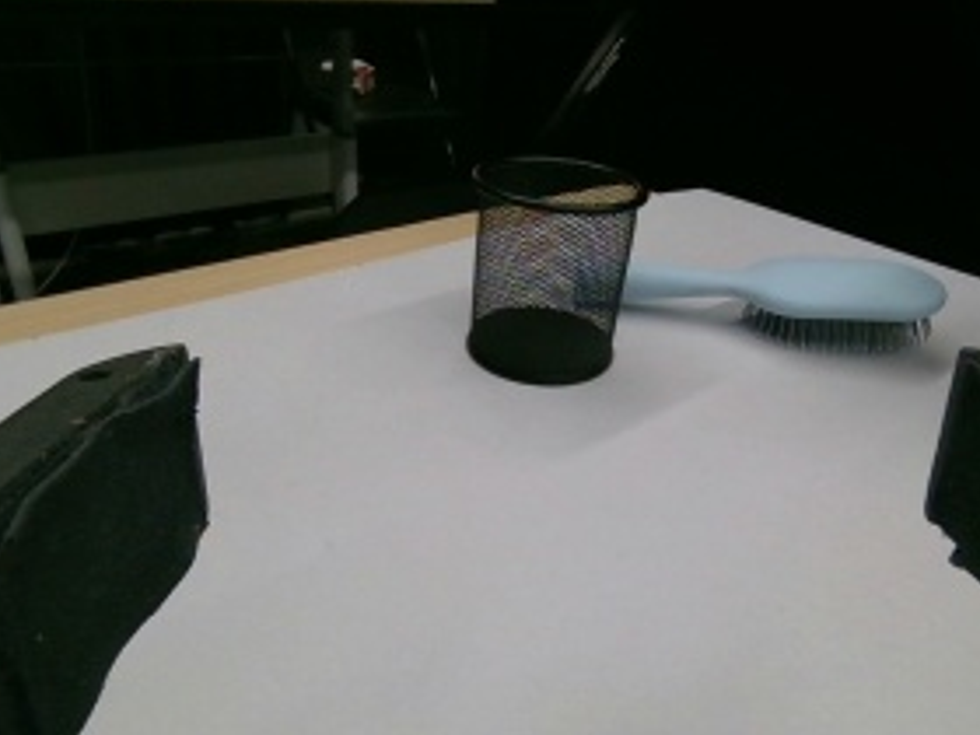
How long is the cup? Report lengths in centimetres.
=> Looks like 12.5 cm.
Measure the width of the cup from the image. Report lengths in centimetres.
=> I'd put it at 7.5 cm.
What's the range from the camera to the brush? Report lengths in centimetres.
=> It's about 43.8 cm away.
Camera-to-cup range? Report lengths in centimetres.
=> The camera is 38.8 cm from the cup.
